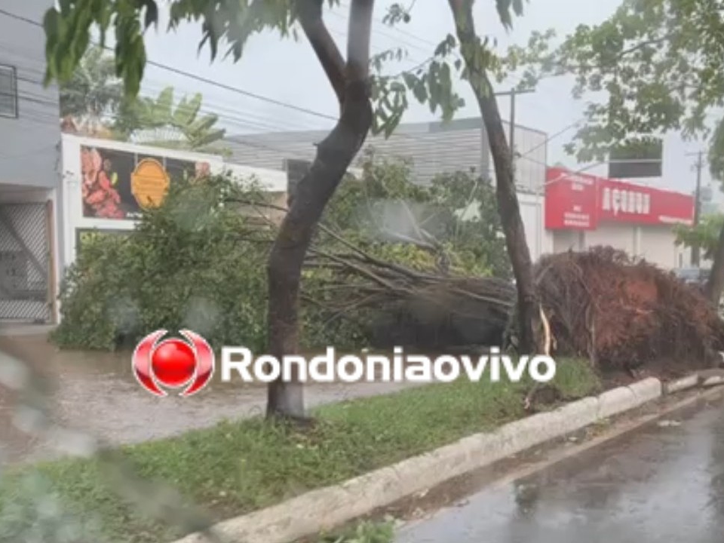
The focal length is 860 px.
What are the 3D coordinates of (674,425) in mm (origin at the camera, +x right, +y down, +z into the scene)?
(3197, 1578, 8863)

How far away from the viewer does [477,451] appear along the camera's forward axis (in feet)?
22.6

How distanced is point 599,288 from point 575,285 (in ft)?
1.29

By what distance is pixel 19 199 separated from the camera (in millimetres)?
20122

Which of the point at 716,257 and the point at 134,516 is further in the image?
the point at 716,257

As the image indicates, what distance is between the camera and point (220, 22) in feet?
11.5

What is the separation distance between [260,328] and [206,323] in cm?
111

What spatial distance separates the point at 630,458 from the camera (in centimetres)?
733

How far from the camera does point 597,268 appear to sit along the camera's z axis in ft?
36.6

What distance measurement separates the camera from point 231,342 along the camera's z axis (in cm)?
1324

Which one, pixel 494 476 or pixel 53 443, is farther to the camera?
pixel 494 476

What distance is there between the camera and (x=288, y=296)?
20.0 ft

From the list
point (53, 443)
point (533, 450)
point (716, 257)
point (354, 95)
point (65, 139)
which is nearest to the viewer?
point (53, 443)

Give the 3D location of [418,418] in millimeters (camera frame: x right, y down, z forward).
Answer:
(482, 1267, 7402)

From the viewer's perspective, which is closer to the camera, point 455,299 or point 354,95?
point 354,95

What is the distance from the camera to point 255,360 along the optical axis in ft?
41.0

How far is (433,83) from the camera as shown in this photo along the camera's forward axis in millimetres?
5197

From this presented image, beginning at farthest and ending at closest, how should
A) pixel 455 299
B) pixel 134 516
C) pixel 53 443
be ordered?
pixel 455 299 > pixel 134 516 > pixel 53 443

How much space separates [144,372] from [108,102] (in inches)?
777

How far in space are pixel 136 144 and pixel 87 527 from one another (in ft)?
59.6

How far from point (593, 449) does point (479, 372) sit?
266cm

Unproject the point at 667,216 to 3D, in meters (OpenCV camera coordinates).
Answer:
(15.48, -2.81, 43.98)

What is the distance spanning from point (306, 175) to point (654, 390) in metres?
6.35
